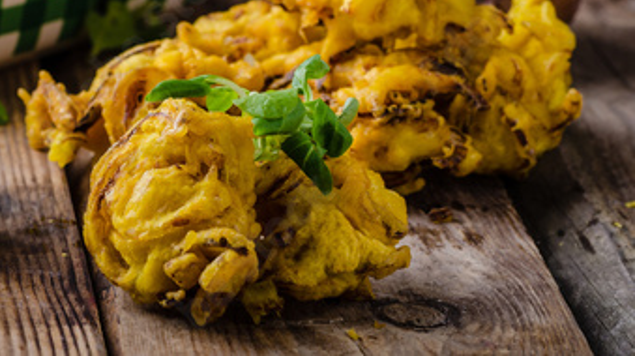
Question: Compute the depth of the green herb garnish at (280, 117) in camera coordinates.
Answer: 51.2 cm.

